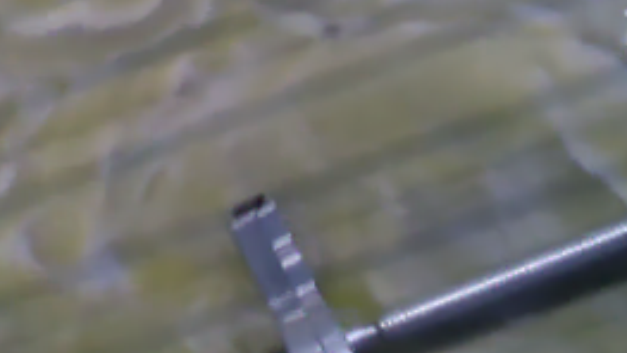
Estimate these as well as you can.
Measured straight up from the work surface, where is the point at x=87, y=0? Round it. It's 0.00 m up.
